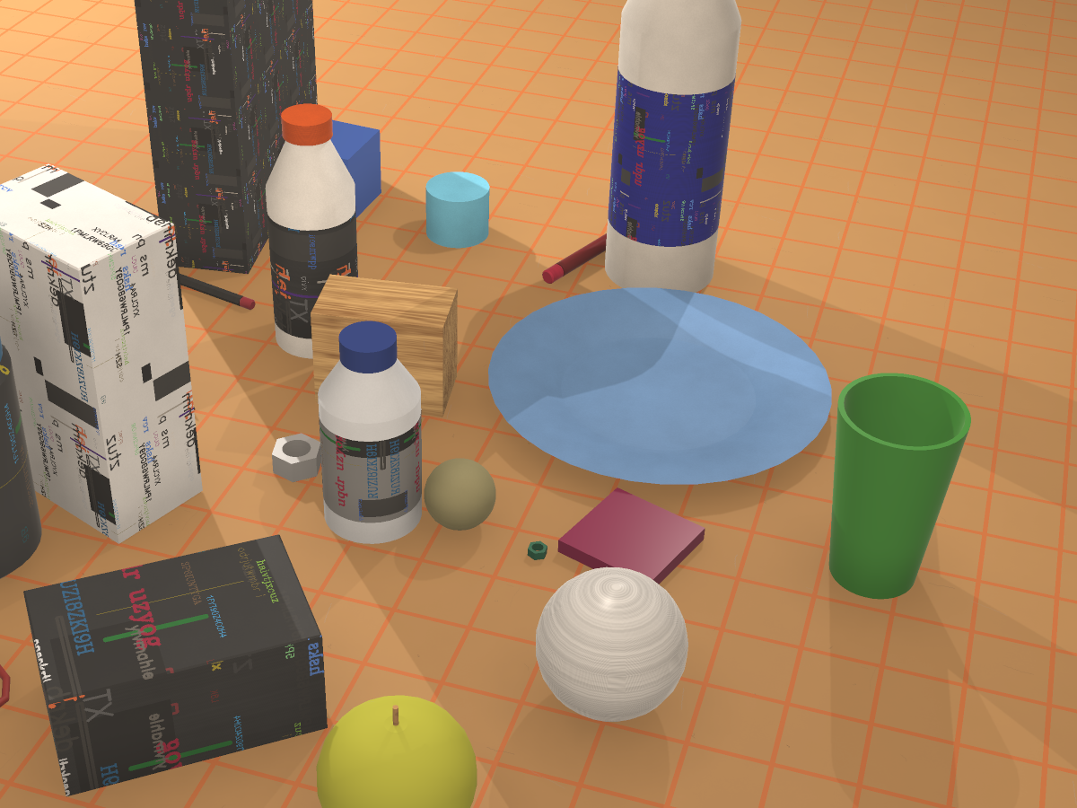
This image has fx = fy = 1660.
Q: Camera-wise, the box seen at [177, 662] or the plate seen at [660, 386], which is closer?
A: the box
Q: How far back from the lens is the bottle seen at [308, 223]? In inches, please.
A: 39.2 in
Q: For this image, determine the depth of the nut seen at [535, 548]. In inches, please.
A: 35.7 in
